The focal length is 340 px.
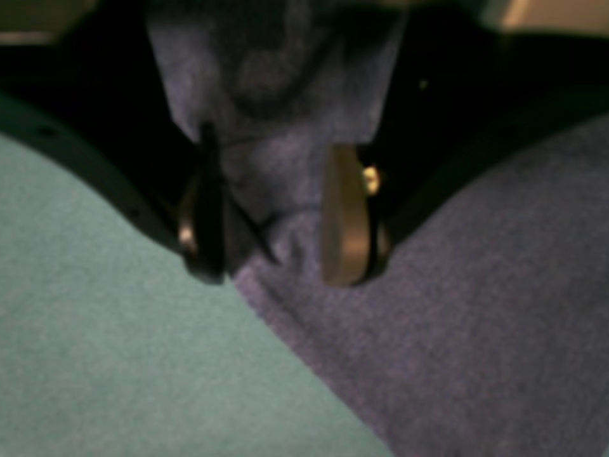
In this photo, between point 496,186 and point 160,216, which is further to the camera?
point 496,186

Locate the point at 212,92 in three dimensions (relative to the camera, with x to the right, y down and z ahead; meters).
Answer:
(-0.027, -0.040, 0.097)

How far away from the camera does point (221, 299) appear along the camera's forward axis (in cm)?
11.1

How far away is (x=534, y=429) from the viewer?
0.453ft

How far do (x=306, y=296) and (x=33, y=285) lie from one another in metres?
0.086

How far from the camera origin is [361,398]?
0.121m

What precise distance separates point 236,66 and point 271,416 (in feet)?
0.375

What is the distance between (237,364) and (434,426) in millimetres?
76

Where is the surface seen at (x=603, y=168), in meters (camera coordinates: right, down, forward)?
(0.122, -0.025, 0.151)

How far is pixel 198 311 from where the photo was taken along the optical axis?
110mm

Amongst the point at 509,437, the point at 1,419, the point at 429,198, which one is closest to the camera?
the point at 429,198

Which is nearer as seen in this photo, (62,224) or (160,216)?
(160,216)

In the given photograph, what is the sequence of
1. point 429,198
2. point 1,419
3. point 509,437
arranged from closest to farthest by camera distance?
point 429,198 → point 1,419 → point 509,437

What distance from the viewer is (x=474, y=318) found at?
134mm

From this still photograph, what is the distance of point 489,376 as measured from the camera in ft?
0.439

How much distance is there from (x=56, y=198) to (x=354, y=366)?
4.47 inches

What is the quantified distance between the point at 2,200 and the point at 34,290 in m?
0.029

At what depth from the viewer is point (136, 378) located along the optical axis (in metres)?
0.104

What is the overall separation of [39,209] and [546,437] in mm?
200

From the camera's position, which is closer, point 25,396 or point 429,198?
point 429,198

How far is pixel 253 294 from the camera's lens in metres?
0.107

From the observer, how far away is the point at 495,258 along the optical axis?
13.8cm

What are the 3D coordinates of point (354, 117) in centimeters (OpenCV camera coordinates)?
(1.6, -3.5, 10.7)
